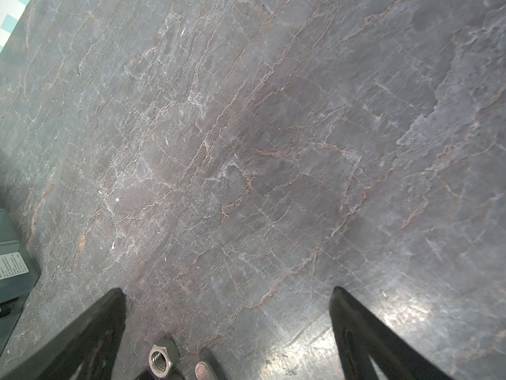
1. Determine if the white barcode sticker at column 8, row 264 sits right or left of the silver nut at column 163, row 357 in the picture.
left
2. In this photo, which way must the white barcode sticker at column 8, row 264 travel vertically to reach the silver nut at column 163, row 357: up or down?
down
